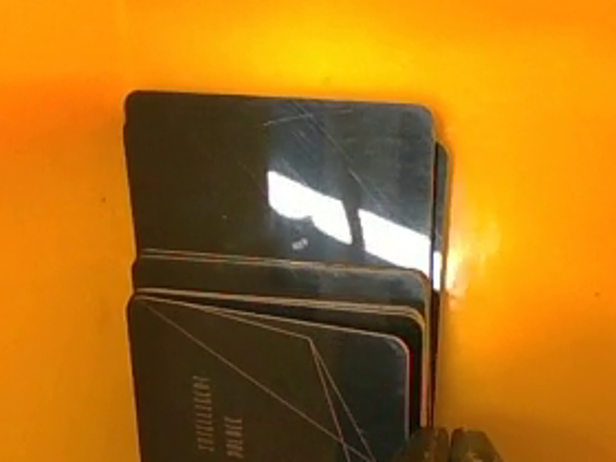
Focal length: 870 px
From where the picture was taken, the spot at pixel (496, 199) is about 14.0 centimetres away.
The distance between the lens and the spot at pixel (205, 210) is 15.0 centimetres.
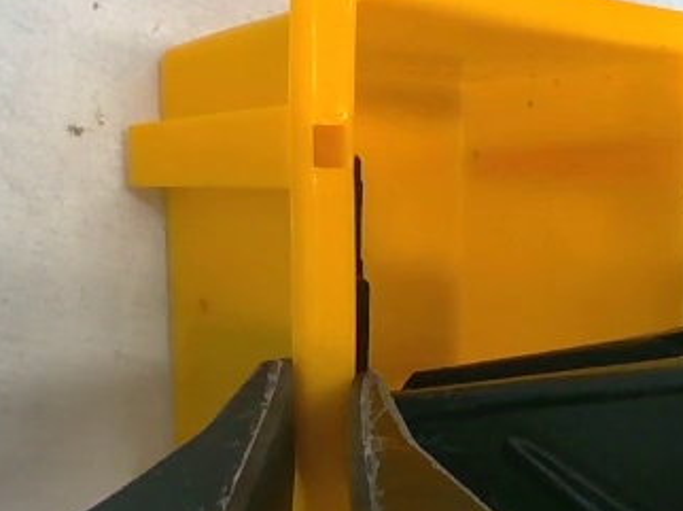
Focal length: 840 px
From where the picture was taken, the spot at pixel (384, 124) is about 23.6 centimetres away.
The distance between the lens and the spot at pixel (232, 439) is 10.5 centimetres.
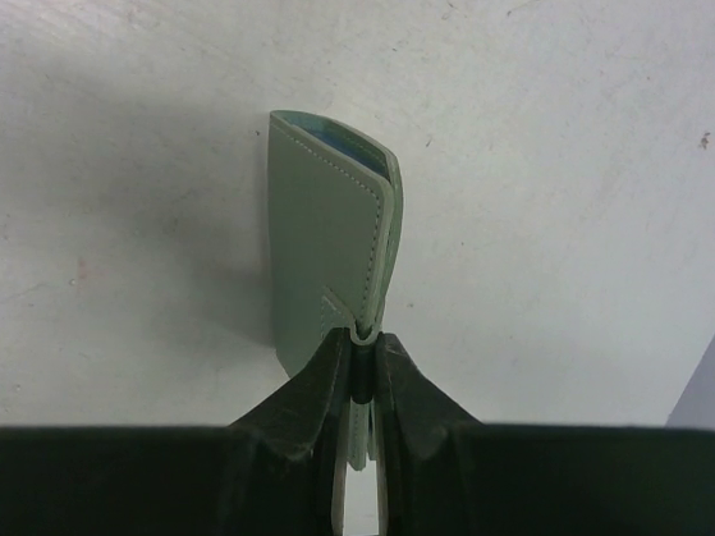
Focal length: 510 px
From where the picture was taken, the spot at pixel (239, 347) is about 21.5 centimetres away.
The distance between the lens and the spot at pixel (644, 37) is 27.5 centimetres.
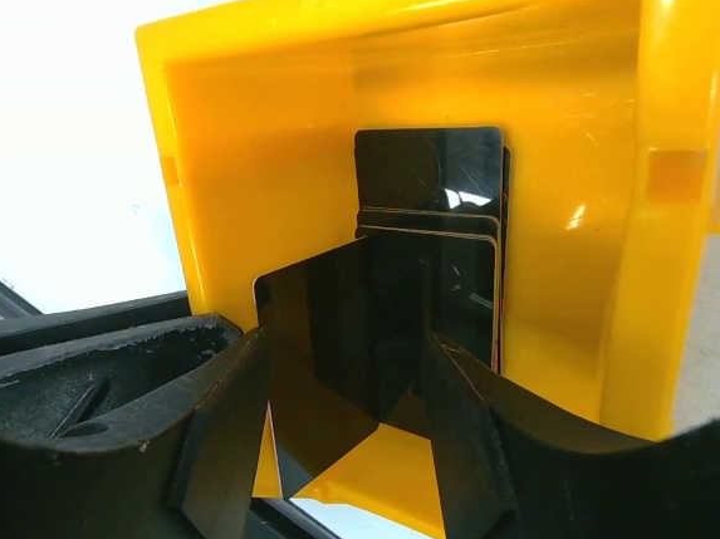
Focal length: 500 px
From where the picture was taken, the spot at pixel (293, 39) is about 10.3 centimetres away.
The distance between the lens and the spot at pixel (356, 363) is 18.7 centimetres.
